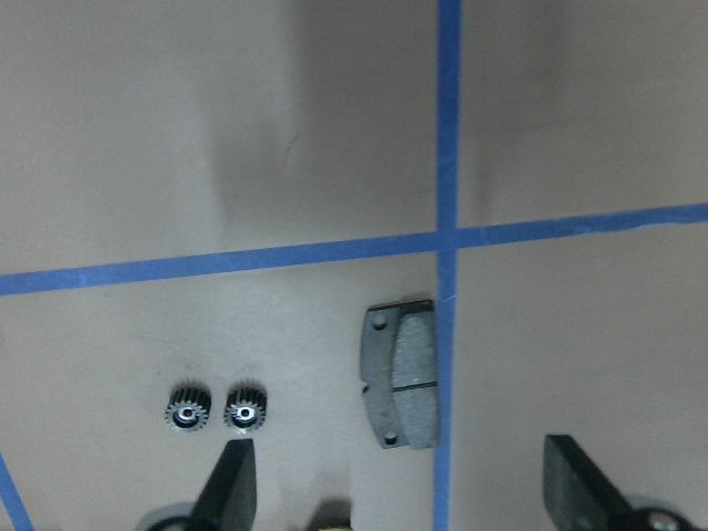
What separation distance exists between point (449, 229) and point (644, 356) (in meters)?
0.145

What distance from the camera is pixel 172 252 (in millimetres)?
237

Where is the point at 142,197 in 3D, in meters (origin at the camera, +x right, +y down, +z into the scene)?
(-0.094, -0.031, 0.225)

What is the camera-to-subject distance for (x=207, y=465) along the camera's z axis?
28.6 cm

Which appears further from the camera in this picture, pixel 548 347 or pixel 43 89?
pixel 548 347

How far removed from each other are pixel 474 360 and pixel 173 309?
0.521 ft

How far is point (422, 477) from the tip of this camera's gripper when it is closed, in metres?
0.165

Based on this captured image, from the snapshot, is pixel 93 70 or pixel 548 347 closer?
pixel 93 70

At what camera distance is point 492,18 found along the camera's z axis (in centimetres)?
21.3

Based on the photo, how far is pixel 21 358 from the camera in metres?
0.249

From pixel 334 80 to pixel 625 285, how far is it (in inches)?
7.28

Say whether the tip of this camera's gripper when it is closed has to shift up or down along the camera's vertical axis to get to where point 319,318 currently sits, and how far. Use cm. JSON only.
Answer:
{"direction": "up", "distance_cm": 3.2}

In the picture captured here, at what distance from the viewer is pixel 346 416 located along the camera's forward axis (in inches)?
11.20

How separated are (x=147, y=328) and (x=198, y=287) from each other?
0.034 m

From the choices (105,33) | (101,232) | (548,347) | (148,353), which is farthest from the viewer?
(548,347)

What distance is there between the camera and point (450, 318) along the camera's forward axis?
26.7 cm

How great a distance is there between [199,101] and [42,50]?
0.200 ft

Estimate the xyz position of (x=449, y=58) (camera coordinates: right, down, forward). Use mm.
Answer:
(39, -89, 218)

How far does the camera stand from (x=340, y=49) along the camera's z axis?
0.211 meters

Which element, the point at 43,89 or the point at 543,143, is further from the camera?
the point at 543,143

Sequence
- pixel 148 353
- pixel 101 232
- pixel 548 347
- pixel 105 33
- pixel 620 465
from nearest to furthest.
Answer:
pixel 105 33, pixel 101 232, pixel 148 353, pixel 548 347, pixel 620 465

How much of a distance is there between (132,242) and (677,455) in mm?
347

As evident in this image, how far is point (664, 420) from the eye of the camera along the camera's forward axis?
314 millimetres

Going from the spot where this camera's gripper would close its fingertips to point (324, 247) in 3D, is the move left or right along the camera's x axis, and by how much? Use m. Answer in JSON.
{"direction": "left", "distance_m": 0.028}

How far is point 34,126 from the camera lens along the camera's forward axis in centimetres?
20.9

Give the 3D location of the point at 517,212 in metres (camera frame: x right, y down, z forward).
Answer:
(0.078, -0.026, 0.249)

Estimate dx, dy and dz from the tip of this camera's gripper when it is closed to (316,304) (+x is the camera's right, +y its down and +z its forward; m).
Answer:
(-0.032, -0.039, 0.095)
